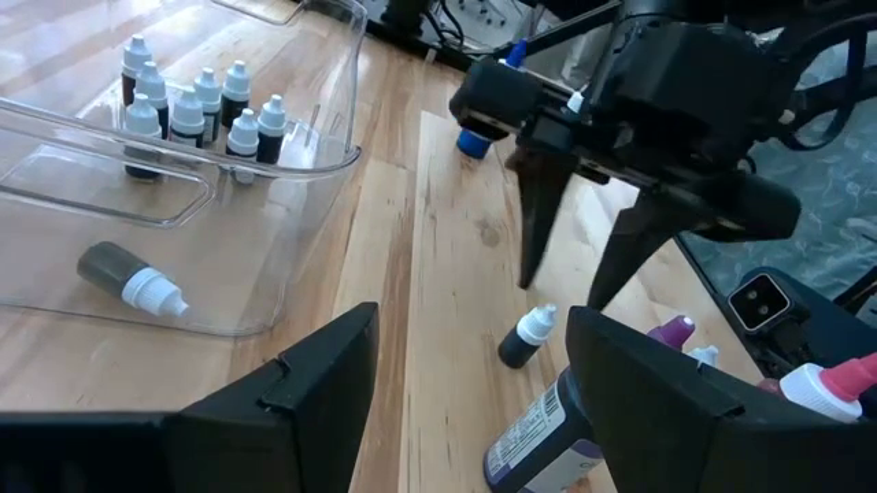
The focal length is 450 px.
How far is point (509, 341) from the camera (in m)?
0.26
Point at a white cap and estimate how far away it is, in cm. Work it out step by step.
Pixel: (151, 293)
Edge pixels: (129, 280), (186, 309)
Size in pixels = √((186 − 129)² + (309 − 280)²) = 64 px
Physical size ≈ 2.6 cm
Depth = focal length × physical size ÷ size in pixels = 450 × 2.6 ÷ 64 = 18.3 cm
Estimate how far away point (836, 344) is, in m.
0.37
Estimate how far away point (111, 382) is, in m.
0.18
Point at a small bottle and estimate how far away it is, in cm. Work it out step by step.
Pixel: (111, 267)
Edge pixels: (85, 253), (185, 310)
Size in pixels = √((185 − 85)² + (310 − 253)²) = 115 px
Physical size ≈ 4.9 cm
Depth = focal length × physical size ÷ size in pixels = 450 × 4.9 ÷ 115 = 19.2 cm
